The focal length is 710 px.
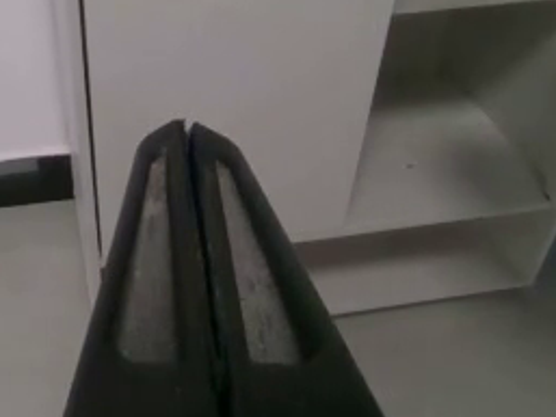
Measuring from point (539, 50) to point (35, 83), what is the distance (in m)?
0.596

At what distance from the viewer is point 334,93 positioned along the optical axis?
26.45 inches

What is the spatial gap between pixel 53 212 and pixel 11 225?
0.059 meters

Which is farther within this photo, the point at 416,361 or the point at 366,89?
the point at 416,361

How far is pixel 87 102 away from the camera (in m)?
0.574

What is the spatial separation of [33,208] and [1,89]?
174 mm

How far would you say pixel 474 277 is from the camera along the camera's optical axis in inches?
37.88

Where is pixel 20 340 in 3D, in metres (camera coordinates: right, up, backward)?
(-0.303, -0.157, -0.795)

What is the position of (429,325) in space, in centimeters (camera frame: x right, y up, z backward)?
(17.6, -14.1, -91.7)

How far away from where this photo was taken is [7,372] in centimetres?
76.4

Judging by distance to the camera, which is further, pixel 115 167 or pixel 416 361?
pixel 416 361

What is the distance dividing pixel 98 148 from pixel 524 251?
581 mm

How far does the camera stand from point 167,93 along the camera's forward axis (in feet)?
1.968

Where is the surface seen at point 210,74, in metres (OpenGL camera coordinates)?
(-0.059, 0.115, -0.605)

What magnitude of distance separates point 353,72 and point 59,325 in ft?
1.473

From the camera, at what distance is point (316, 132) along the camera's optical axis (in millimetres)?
693

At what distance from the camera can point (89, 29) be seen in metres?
0.532

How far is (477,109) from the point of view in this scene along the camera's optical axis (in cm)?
97.8

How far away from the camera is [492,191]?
88.2 cm

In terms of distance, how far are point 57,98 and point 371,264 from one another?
45.2cm
